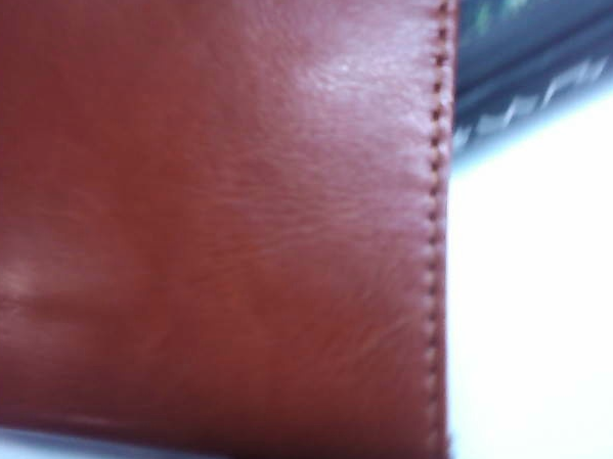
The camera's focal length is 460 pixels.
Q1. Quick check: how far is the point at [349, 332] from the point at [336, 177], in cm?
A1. Roughly 3.1 centimeters

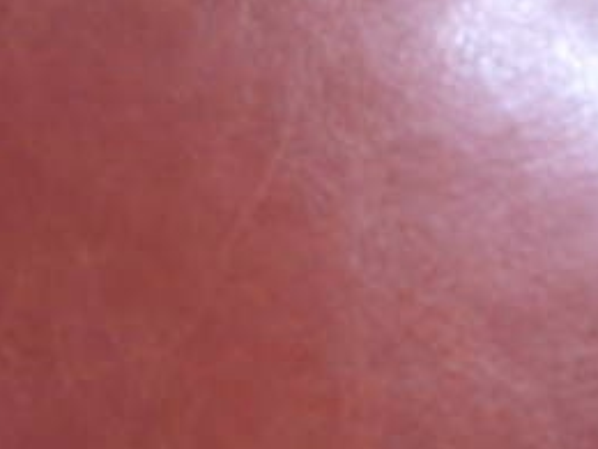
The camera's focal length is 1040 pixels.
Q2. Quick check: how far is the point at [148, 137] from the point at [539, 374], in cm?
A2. Roughly 4.8 centimeters

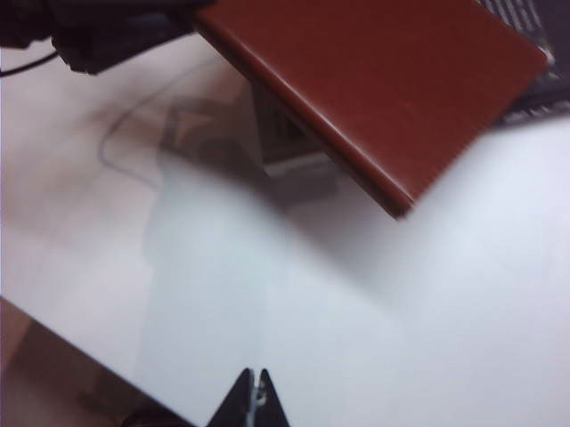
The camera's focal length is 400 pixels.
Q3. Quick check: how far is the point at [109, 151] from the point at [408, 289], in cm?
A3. Roughly 26.0 centimeters

